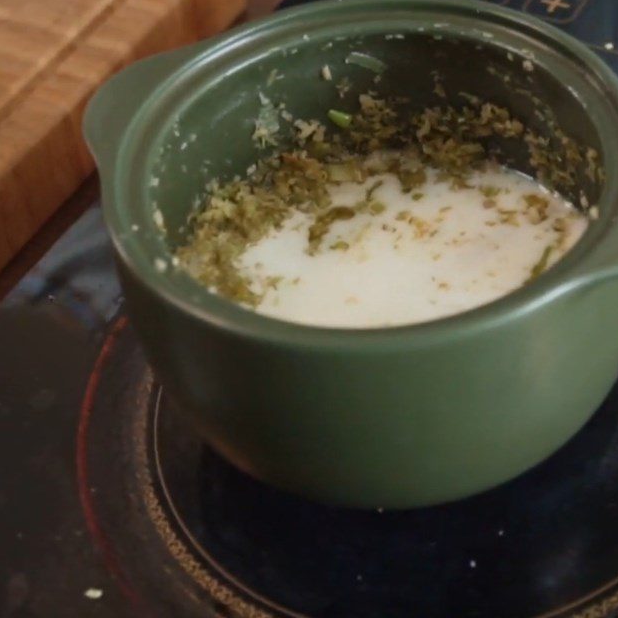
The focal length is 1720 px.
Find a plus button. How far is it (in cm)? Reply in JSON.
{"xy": [556, 3], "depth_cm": 82.2}
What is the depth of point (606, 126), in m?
0.587
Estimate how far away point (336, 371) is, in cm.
52.7
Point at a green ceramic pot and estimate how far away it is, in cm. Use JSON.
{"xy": [380, 374], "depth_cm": 52.7}
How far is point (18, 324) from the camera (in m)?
0.690
